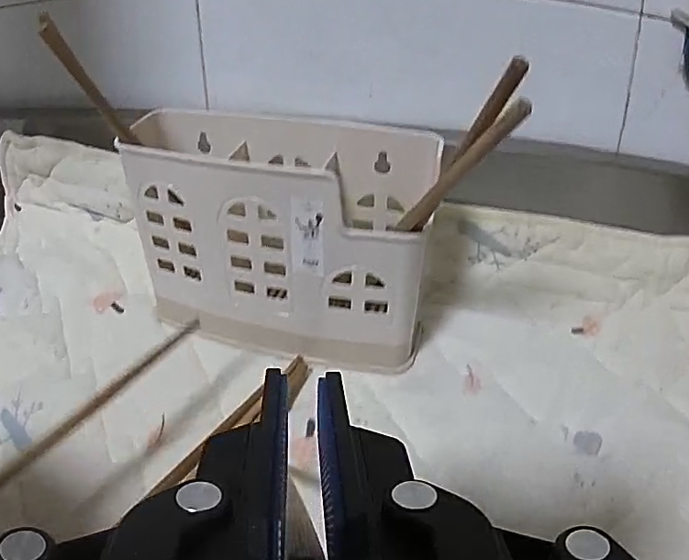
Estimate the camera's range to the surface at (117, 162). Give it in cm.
Approximately 43.2 centimetres
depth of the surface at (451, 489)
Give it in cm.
Approximately 29.7 centimetres
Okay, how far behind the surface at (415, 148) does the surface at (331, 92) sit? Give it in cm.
Approximately 8.4 centimetres
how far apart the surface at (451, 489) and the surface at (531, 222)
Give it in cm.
Approximately 20.8 centimetres
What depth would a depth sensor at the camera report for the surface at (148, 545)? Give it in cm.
Approximately 6.6 centimetres
